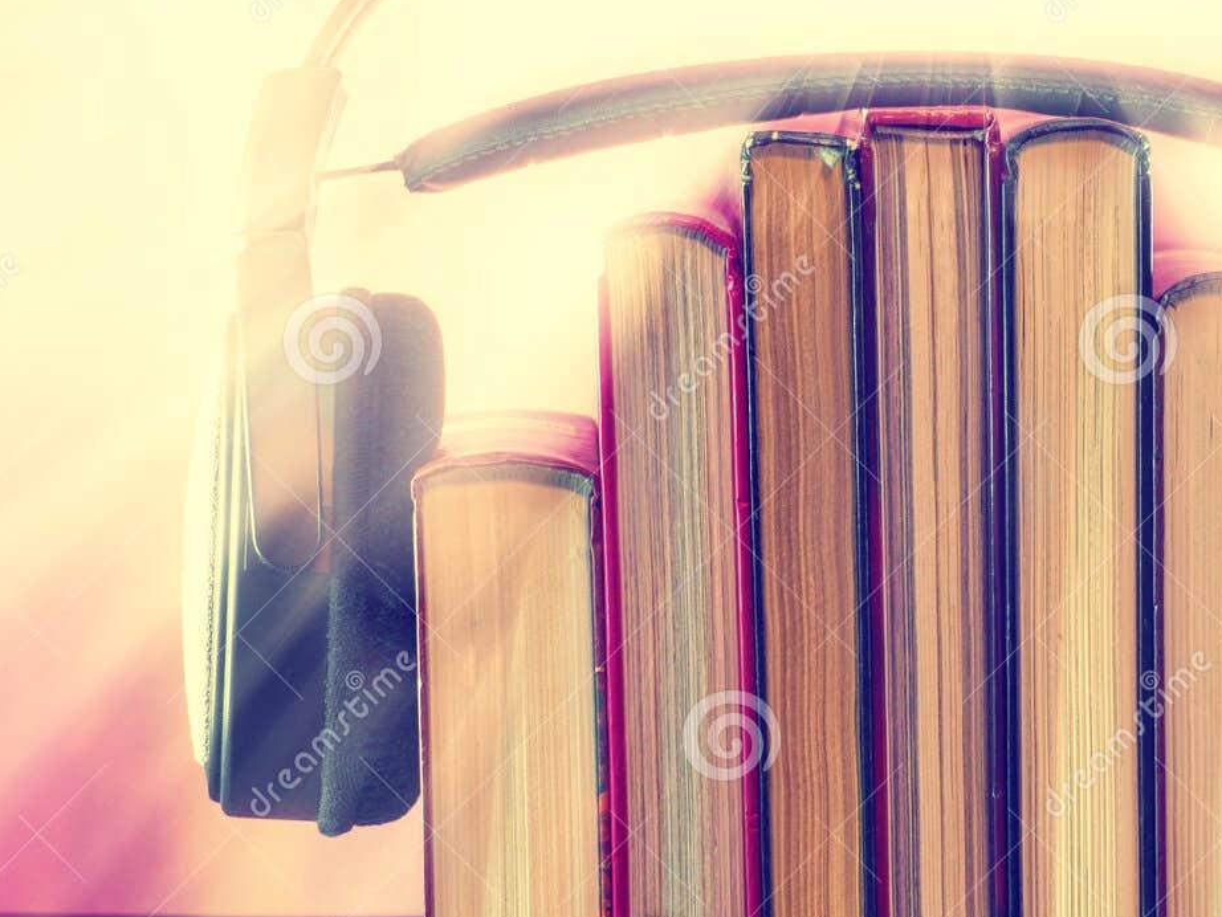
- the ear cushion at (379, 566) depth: 493 mm
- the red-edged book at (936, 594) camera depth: 488 mm
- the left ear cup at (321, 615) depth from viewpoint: 496 mm
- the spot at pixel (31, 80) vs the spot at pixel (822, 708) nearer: the spot at pixel (822, 708)
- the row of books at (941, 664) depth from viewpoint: 489 mm
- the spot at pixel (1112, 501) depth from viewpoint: 487 mm
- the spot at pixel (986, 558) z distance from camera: 489 mm
